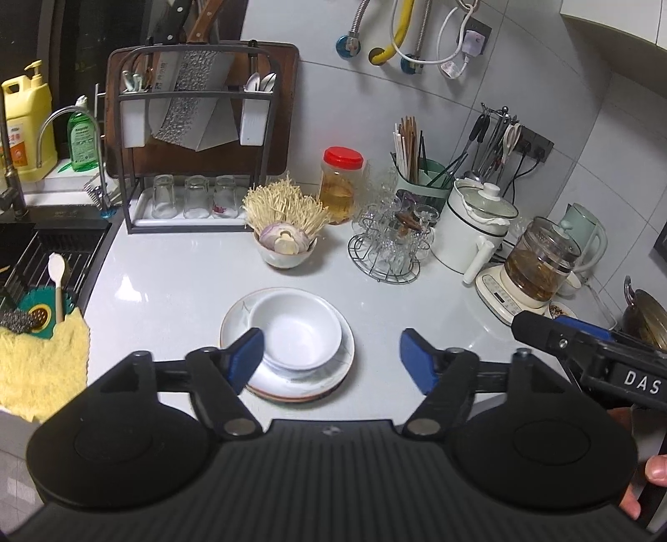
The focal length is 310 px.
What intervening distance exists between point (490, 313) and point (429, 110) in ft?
1.722

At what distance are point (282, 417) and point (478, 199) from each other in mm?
599

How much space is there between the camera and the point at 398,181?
724 millimetres

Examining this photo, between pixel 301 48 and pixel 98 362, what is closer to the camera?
pixel 98 362

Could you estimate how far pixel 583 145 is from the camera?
87.0 cm

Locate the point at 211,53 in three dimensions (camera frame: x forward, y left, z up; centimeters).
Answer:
(39.7, 19.7, 33.9)

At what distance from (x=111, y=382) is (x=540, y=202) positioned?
1332mm

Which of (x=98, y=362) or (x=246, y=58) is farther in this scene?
(x=246, y=58)

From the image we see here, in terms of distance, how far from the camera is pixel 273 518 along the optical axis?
1.41 inches

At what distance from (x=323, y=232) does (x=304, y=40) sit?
442 millimetres

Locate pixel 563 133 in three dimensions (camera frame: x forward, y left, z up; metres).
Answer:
(0.820, -0.826, 0.460)

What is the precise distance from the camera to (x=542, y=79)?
2.212ft

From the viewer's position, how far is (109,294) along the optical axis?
436 mm

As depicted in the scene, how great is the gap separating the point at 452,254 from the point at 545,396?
2.254 feet

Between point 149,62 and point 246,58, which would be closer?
point 149,62

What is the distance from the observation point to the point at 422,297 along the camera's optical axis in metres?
0.628

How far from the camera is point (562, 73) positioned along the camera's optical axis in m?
0.656

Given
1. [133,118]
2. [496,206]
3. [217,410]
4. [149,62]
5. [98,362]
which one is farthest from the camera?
[496,206]

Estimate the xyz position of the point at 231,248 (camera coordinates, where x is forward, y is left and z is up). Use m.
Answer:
(0.603, 0.202, 0.026)

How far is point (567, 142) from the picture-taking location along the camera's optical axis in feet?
2.789

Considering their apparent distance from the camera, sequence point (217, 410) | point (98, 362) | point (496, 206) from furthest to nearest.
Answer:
1. point (496, 206)
2. point (98, 362)
3. point (217, 410)

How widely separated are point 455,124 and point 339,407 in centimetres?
75.1

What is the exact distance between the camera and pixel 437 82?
66.1 centimetres
